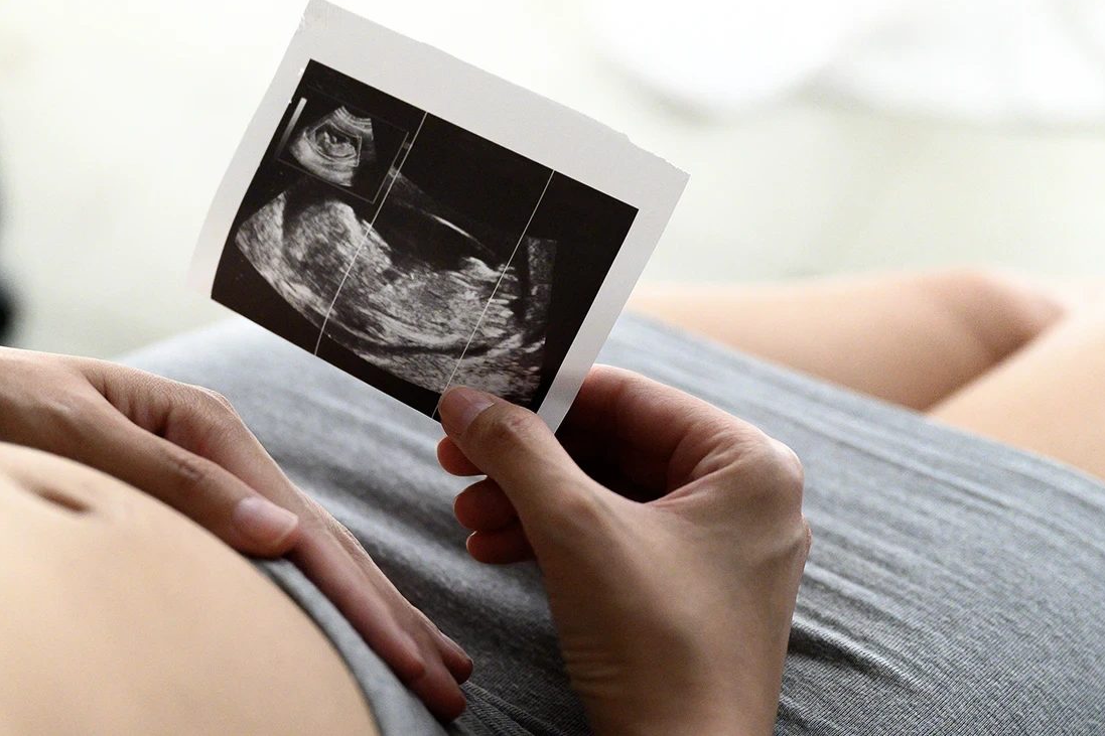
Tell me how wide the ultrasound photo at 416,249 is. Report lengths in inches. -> 3.8
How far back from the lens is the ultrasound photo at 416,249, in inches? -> 15.2
